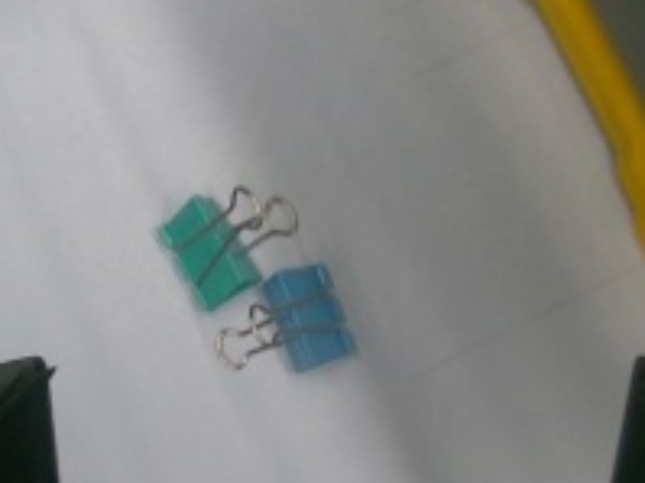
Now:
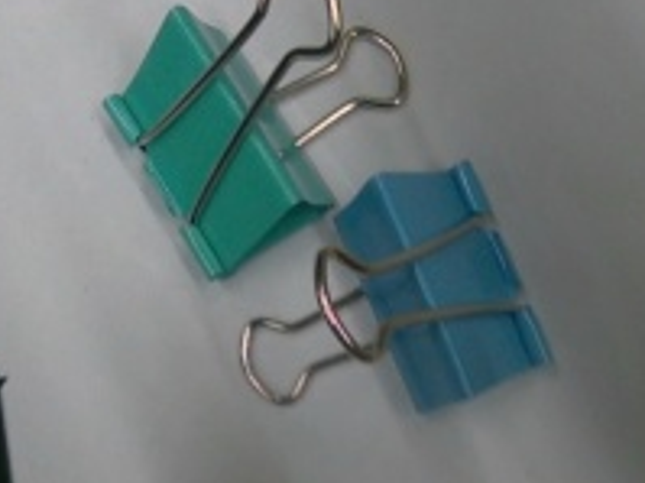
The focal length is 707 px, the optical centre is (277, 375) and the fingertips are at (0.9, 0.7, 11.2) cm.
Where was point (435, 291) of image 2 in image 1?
[301, 320]
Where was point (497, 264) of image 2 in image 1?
[331, 308]
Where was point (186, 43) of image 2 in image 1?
[198, 210]
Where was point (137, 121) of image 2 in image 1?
[173, 238]
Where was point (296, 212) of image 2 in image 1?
[243, 285]
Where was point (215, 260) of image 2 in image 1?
[206, 303]
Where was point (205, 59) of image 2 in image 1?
[207, 219]
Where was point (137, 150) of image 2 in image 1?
[172, 251]
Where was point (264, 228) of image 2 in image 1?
[229, 290]
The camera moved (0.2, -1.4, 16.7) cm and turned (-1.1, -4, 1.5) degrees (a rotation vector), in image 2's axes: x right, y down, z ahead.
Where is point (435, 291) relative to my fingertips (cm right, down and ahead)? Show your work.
Same point in image 1: (301, 320)
Lens distortion: small
With the camera's turn undone = (301, 320) rotated by (1.1, 4, -1.5) degrees = (349, 305)
Shift in x = 349 - 435 = -86 px
Pixels from centre = 349 - 277 = 72 px
Depth = (focal length * move right - pixels from centre * move ahead) / shift = (707 * 0.2 - 72 * 16.7) / (-86) = (141.4 - 1202.4) / (-86) = -1061 / (-86) = 12.3 cm
Right of the camera = (x - centre x) * depth / focal length = (435 - 277) * 12.3 / 707 = 2.7 cm
Down from the camera = (y - centre y) * depth / focal length = (291 - 375) * 12.3 / 707 = -1.5 cm
Offset = (right, down, depth) - fingertips = (2.7, -1.5, 12.3) - (0.9, 0.7, 11.2) = (1.8, -2.2, 1.1) cm
Between the fingers? no
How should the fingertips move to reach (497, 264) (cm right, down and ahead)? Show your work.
Same point in image 1: (331, 308)
Lens distortion: small
With the camera's turn undone = (331, 308) rotated by (1.1, 4, -1.5) degrees = (379, 292)
Shift in x = 379 - 497 = -118 px
Pixels from centre = 379 - 277 = 102 px
Depth = (focal length * move right - pixels from centre * move ahead) / shift = (707 * 0.2 - 102 * 16.7) / (-118) = (141.4 - 1703.4) / (-118) = -1562 / (-118) = 13.2 cm
Right of the camera = (x - centre x) * depth / focal length = (497 - 277) * 13.2 / 707 = 4.1 cm
Down from the camera = (y - centre y) * depth / focal length = (264 - 375) * 13.2 / 707 = -2.1 cm
Offset = (right, down, depth) - fingertips = (4.1, -2.1, 13.2) - (0.9, 0.7, 11.2) = (3.2, -2.8, 2.0) cm
Between the fingers? no
